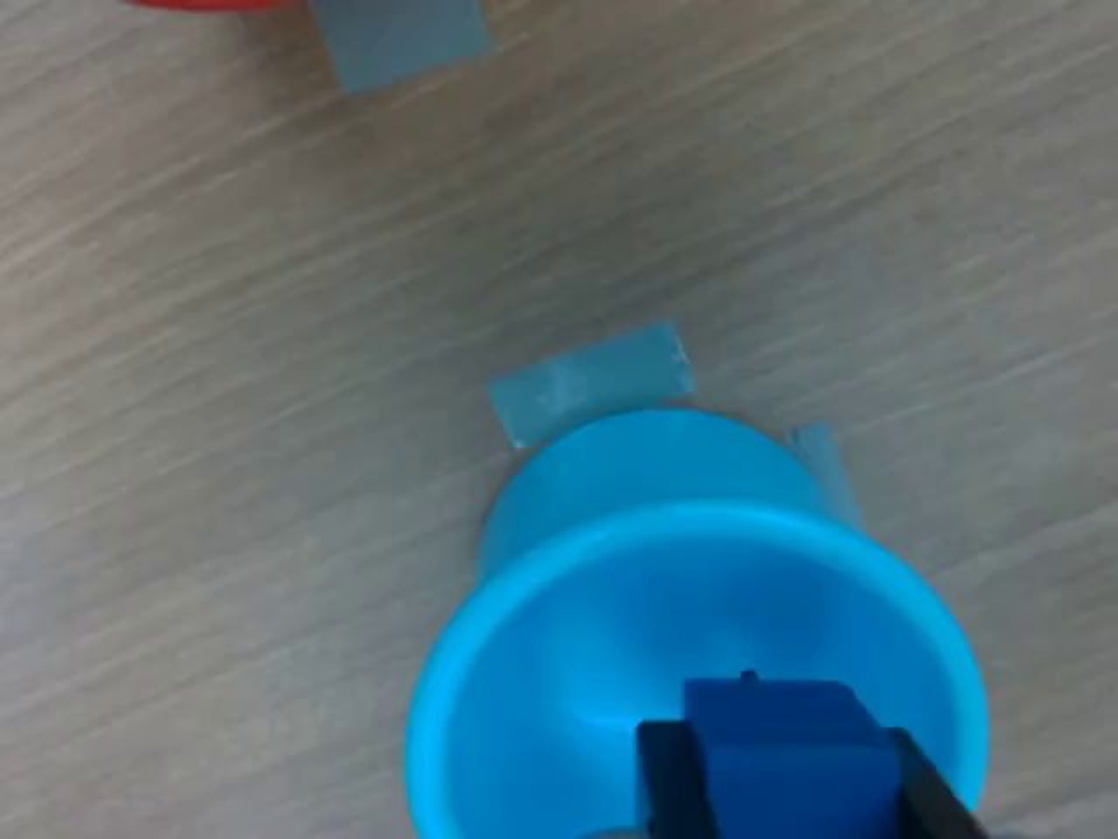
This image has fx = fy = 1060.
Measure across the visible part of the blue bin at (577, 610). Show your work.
True size ~ 8.0 cm
Edges: (441, 638), (937, 598)
Size in pixels = sqrt((937 - 441)**2 + (638 - 598)**2) = 498 px
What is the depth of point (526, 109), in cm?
21.7
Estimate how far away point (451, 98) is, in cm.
21.7
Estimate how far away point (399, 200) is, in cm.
22.4
